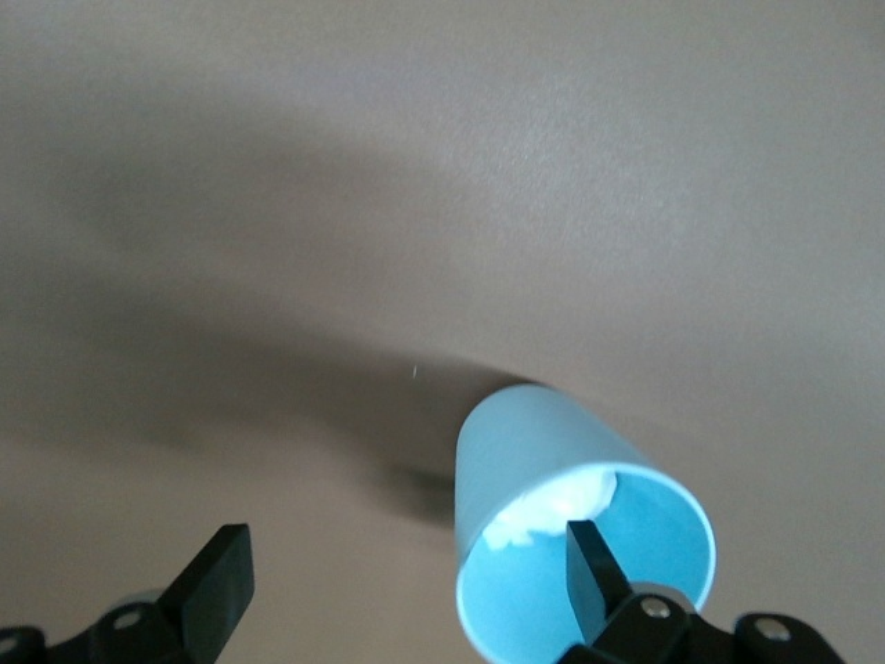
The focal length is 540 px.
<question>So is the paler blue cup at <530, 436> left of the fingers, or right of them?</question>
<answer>right</answer>
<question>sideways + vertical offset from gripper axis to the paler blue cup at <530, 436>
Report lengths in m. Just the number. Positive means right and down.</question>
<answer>0.038, -0.025</answer>
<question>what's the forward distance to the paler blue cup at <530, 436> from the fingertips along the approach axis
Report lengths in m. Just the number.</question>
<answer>0.012</answer>
